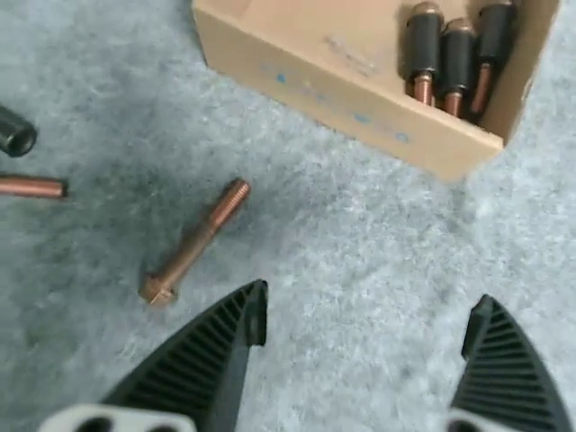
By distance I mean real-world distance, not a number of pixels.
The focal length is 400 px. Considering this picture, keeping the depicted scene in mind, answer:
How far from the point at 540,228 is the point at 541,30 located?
10.2cm

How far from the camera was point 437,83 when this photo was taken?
0.736 feet

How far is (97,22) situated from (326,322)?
8.14 inches

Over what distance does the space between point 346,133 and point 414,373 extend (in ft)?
0.42

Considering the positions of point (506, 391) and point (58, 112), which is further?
point (58, 112)

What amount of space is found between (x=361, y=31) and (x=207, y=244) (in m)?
0.15

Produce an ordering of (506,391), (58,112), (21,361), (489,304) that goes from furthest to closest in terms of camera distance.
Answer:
(58,112) > (21,361) > (489,304) > (506,391)

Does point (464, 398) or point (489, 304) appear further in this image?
point (489, 304)

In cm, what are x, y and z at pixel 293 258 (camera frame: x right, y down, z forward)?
(-0.2, 2.2, 20.7)

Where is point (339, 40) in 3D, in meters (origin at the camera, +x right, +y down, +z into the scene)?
(0.024, -0.102, 0.236)

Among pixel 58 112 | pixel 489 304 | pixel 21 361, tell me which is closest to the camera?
pixel 489 304

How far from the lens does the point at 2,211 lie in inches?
7.99

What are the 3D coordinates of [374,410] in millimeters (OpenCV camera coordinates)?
(37, 93, 195)

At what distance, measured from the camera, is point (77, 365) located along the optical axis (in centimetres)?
19.0

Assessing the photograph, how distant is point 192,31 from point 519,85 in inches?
6.89

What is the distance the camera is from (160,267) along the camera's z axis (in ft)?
0.66

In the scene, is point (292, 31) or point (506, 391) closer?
point (506, 391)

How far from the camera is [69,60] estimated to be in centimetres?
22.2

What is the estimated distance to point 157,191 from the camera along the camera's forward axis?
0.689ft

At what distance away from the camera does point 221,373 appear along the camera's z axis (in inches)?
3.53

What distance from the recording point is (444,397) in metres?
0.20

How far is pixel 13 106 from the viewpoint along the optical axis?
21.5cm

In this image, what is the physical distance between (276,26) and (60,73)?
4.78 inches
